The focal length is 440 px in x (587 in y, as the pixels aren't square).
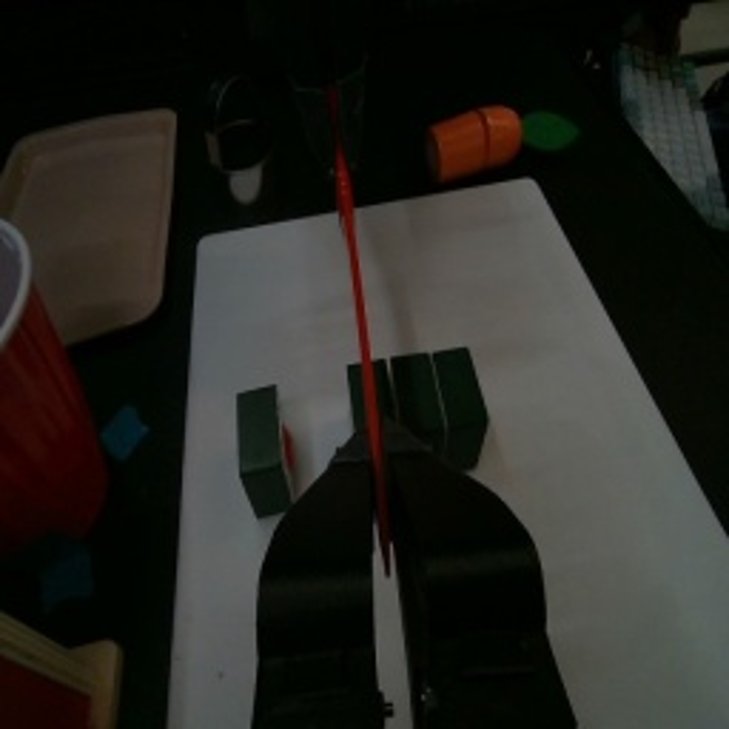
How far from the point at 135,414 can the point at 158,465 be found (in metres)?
0.04

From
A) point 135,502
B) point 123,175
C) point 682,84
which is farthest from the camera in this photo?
point 682,84

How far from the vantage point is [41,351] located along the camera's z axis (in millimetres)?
190

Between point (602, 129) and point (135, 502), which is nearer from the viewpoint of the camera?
point (135, 502)

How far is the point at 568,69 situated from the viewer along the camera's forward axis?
487 mm

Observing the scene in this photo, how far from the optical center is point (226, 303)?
0.33 m

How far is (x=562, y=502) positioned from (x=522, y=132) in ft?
0.87

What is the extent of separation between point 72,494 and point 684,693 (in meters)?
0.31

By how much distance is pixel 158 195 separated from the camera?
15.97 inches

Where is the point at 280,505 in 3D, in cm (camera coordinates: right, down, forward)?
(-4.7, 5.6, 24.4)

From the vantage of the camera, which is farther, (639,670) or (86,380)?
(86,380)

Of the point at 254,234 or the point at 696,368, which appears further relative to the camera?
the point at 254,234

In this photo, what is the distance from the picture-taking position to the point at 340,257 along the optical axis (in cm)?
34.9

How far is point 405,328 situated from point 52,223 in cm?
33.0

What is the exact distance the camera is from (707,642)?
213mm

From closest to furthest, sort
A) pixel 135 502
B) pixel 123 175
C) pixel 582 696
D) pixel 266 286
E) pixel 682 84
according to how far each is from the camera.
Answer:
pixel 582 696, pixel 135 502, pixel 266 286, pixel 123 175, pixel 682 84

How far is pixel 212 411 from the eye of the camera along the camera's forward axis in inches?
11.19

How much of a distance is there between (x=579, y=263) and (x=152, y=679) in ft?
1.14

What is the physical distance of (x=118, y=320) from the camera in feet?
1.07

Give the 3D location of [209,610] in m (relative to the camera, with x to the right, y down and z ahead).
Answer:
(-0.080, 0.093, 0.226)

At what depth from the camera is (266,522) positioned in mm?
248

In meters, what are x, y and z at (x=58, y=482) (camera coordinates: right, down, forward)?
(-0.151, 0.041, 0.214)

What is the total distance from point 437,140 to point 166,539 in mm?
311
